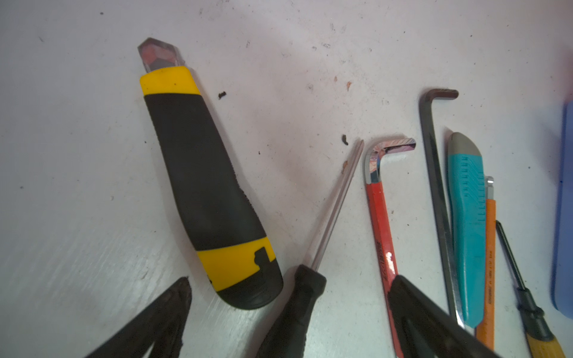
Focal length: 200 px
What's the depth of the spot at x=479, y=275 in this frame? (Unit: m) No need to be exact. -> 0.18 m
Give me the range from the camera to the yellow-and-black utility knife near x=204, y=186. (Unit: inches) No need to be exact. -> 4 in
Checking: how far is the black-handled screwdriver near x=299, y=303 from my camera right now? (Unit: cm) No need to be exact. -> 12 cm
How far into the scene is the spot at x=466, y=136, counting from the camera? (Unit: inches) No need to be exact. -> 8 in
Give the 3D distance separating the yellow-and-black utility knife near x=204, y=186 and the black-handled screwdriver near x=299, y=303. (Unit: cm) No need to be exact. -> 9 cm
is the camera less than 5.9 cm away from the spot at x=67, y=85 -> no
